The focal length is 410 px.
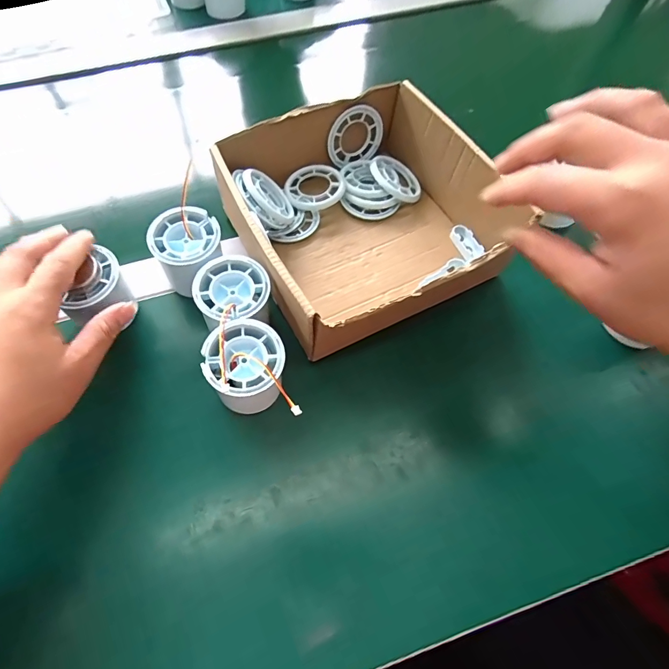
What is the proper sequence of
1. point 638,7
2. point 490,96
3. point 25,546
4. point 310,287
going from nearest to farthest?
point 25,546 < point 310,287 < point 638,7 < point 490,96

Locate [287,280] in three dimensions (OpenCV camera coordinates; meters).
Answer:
(-0.033, -0.035, 0.273)

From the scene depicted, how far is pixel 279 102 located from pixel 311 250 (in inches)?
34.31

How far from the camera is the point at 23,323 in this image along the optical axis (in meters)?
0.218

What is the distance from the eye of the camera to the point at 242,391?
0.258 m

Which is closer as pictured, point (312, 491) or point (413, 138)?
point (312, 491)

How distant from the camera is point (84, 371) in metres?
0.245

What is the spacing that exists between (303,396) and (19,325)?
19.8 cm

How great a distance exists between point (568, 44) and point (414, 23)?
29.4 centimetres

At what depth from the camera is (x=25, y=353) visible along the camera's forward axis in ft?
0.703

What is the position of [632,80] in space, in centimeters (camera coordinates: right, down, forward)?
(51.3, -44.5, 79.8)

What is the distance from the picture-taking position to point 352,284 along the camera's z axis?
0.363m

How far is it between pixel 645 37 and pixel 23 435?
103.3cm

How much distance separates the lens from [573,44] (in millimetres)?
784

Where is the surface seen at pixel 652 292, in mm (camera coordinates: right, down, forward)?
(134, -18, 194)

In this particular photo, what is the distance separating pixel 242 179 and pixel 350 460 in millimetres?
239

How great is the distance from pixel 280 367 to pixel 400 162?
0.260 m

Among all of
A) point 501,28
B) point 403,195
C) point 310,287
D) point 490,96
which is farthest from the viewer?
point 490,96

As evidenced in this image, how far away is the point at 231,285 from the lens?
304mm

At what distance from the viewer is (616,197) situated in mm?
190

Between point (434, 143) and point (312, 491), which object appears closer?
point (312, 491)

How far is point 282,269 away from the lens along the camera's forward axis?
0.911 ft
